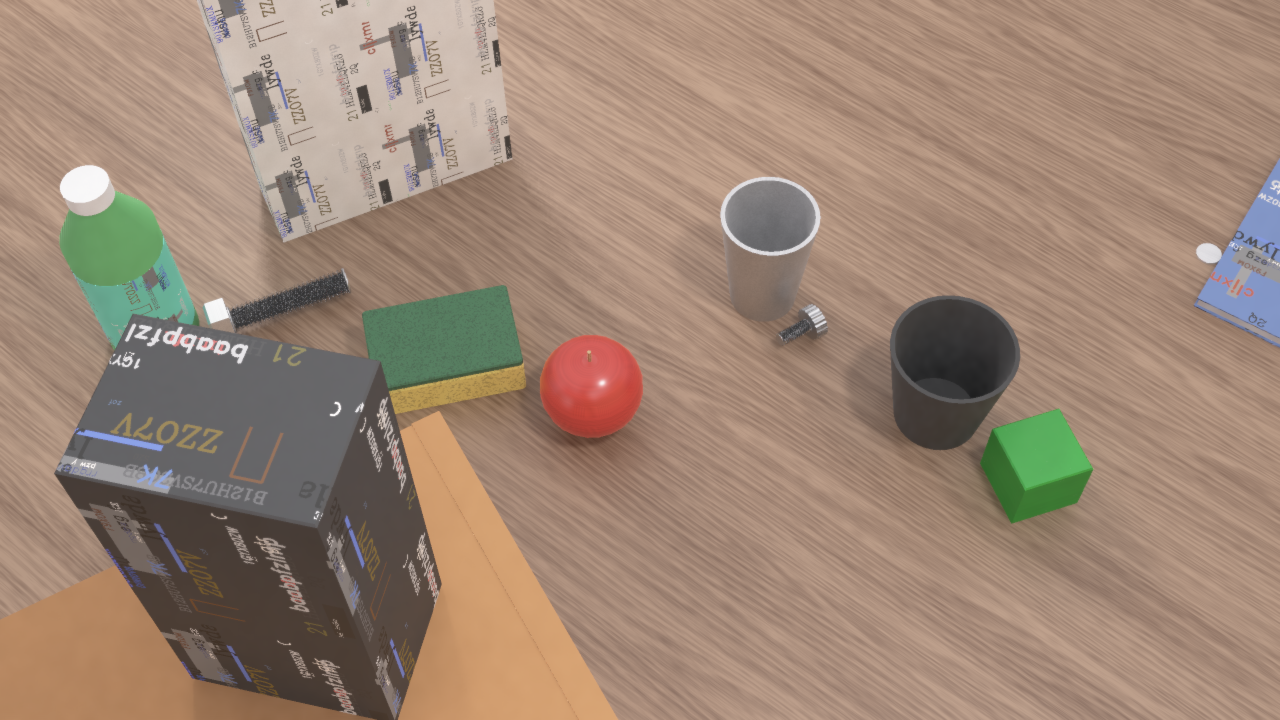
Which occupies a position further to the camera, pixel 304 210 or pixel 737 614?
pixel 304 210

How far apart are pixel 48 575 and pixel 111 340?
16.9cm

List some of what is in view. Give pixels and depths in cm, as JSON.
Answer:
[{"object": "bolt", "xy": [806, 325], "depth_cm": 108.6}, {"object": "bottle", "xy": [119, 255], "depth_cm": 99.5}]

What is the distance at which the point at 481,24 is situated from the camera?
3.494 feet

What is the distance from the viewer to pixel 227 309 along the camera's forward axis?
108.8 cm

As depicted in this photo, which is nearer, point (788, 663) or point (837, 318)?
point (788, 663)

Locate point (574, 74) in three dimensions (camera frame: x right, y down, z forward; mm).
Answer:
(-52, -227, 1239)

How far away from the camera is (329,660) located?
1.873ft

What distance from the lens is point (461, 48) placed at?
1.074 meters

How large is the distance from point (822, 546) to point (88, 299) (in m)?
0.513

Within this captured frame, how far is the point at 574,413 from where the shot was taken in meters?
1.014

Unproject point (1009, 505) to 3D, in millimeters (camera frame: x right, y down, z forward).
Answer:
(240, 95, 1012)

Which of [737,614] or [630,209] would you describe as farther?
[630,209]

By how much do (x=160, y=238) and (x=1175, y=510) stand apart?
690mm

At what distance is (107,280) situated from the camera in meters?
1.005

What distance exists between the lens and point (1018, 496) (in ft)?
3.257

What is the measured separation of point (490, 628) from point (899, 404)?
45.9 centimetres

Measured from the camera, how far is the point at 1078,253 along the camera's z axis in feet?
3.733
